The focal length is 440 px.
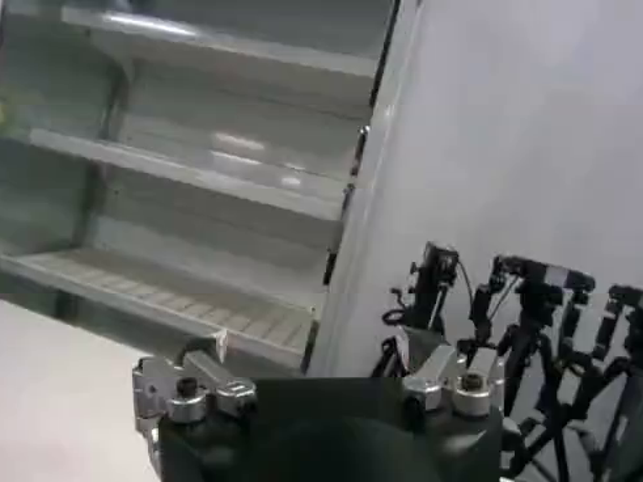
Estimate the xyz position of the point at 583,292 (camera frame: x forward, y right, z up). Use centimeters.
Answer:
(114.6, 68.1, -13.5)

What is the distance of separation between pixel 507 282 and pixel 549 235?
462 millimetres

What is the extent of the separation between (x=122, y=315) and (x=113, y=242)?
0.846ft

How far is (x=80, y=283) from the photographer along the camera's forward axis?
1138mm

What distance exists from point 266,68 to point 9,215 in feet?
2.735

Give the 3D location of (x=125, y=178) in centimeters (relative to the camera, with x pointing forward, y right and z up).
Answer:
(150.1, -69.3, 21.9)

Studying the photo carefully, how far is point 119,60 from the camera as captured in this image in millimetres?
1433

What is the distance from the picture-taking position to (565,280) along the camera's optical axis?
1.093 meters

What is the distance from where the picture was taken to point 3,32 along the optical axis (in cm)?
103.9

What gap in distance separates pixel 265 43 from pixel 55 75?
2.124 feet

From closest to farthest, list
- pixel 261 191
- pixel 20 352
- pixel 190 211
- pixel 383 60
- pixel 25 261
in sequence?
pixel 20 352 → pixel 383 60 → pixel 261 191 → pixel 25 261 → pixel 190 211

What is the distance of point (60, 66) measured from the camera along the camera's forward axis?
1.227m

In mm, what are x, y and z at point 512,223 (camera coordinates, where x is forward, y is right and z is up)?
(1492, 646, 59)

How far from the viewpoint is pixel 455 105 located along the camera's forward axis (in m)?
1.481

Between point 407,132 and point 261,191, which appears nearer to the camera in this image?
point 261,191

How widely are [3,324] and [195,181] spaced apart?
52.1cm

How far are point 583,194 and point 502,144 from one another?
31.3cm

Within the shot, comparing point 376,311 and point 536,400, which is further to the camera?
point 376,311

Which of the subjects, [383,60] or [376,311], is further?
[376,311]

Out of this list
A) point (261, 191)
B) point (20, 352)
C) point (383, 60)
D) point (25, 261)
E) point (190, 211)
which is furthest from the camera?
point (190, 211)

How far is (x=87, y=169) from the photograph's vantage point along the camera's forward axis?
1.439m

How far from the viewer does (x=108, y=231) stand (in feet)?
4.968

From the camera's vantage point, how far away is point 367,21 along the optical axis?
1390 millimetres
